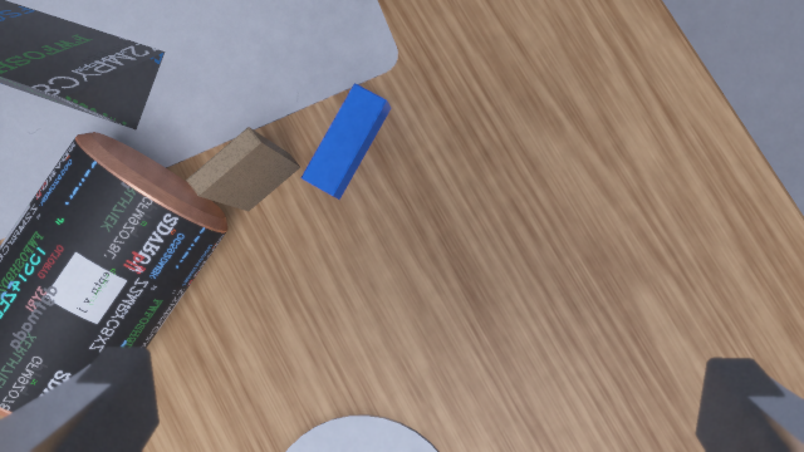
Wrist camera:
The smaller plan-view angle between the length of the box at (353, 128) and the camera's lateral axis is 60°.
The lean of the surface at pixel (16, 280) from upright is 81°.
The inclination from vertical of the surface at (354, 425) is 90°.
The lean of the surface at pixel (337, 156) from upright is 90°.
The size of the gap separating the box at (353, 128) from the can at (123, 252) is 3.8 centimetres.
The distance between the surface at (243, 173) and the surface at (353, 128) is 5.7 centimetres.
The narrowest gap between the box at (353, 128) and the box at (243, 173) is 0.7 centimetres.
